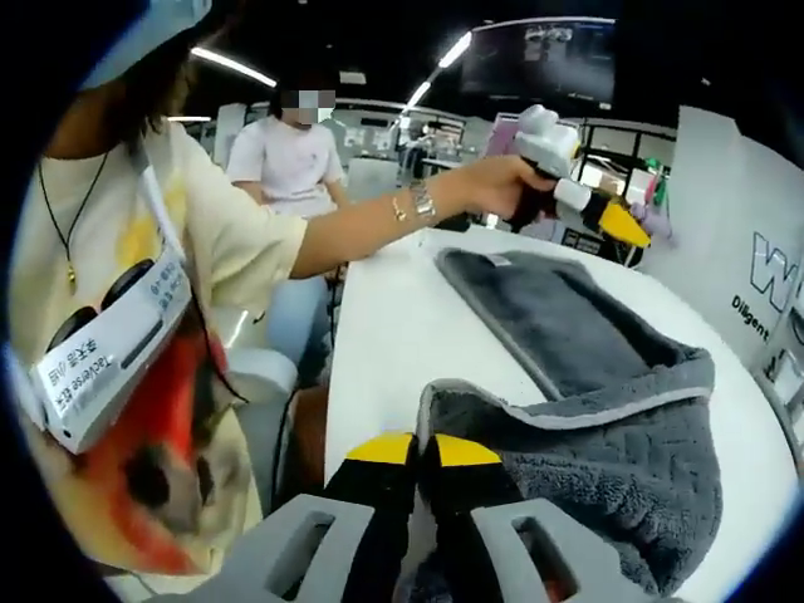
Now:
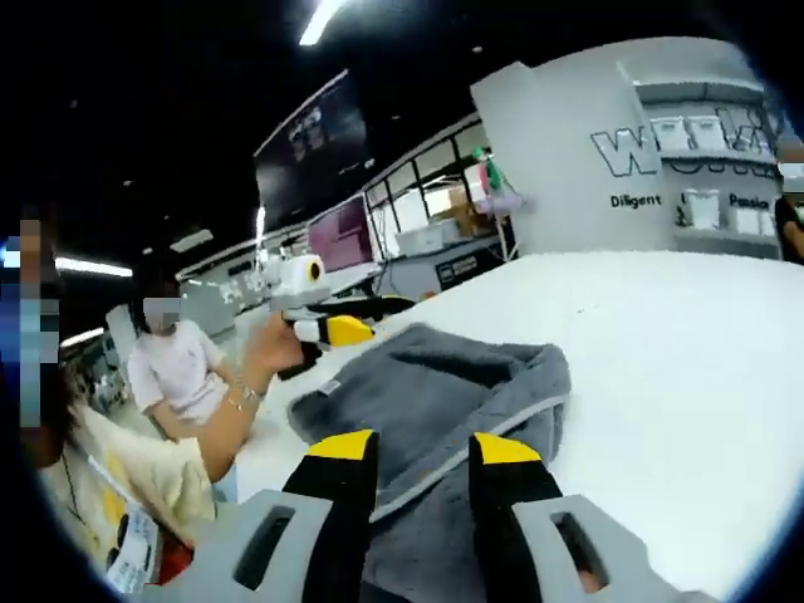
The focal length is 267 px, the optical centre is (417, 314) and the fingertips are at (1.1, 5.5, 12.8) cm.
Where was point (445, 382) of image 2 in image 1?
[610, 332]
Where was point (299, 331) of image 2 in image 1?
[563, 188]
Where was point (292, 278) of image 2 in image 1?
[561, 140]
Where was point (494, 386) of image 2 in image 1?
[650, 365]
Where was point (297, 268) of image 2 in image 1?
[569, 135]
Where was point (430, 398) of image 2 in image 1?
[597, 336]
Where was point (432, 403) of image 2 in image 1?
[599, 343]
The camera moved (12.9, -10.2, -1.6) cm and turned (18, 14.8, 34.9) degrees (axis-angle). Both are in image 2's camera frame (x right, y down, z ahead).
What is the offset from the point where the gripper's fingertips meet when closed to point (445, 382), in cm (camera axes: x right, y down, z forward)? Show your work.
Match in image 1: (610, 332)
Lens distortion: too large to triangulate
Depth by eye ~ 34.6 cm
Right of the camera ~ 3.7 cm
Down from the camera ~ 9.1 cm
From the fingertips = (right, down, depth) - fingertips = (3.7, 9.1, 34.6) - (1.1, 5.5, 12.8) = (2.6, 3.6, 21.8) cm
Between the fingers? no
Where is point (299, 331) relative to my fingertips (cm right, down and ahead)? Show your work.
Match in image 1: (563, 188)
Lens distortion: too large to triangulate
Depth by eye ~ 26.9 cm
Right of the camera ~ -12.8 cm
Down from the camera ~ 1.8 cm
From the fingertips = (right, down, depth) - fingertips = (-12.8, 1.8, 26.9) - (1.1, 5.5, 12.8) = (-13.9, -3.7, 14.1) cm
Between the fingers? no
